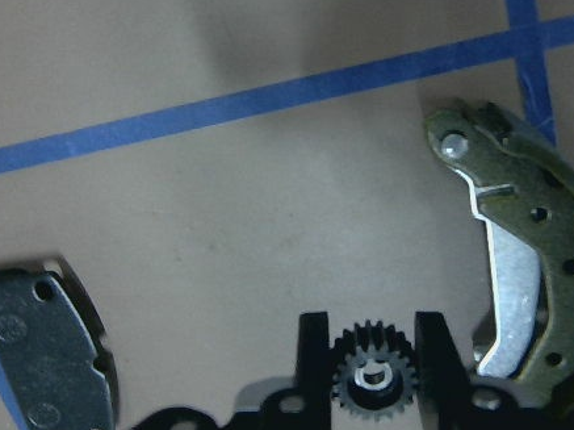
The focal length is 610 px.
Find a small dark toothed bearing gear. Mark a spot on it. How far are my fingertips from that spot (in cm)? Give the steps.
Where the fingertips would meet: pixel (371, 350), depth ≈ 16.0 cm
Small dark toothed bearing gear: pixel (375, 378), depth ≈ 15.4 cm
Ahead = object depth - fingertip depth = 15.4 - 16.0 = -0.6 cm
Right of the fingertips ≈ 0.0 cm
Down from the fingertips ≈ 0.5 cm
Distance = sqrt(ahead^2 + right^2 + down^2) = sqrt((-0.6)^2 + 0.0^2 + 0.5^2) = 0.8 cm
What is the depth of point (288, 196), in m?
0.23
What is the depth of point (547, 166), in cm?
19.4
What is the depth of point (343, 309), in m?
0.24
